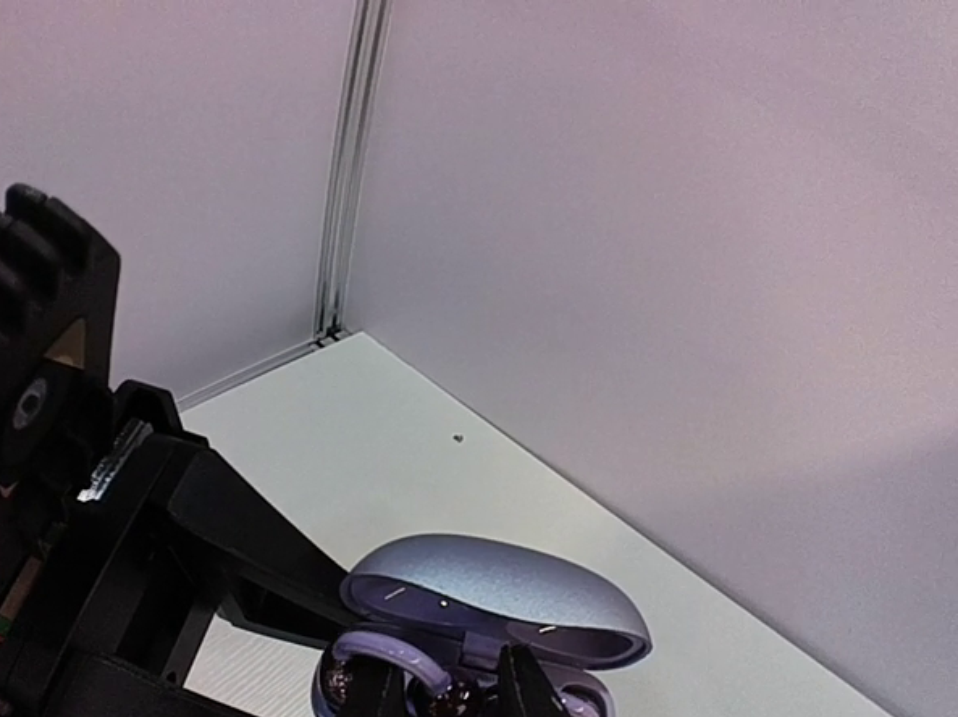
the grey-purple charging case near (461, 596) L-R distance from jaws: 2 millimeters to the right
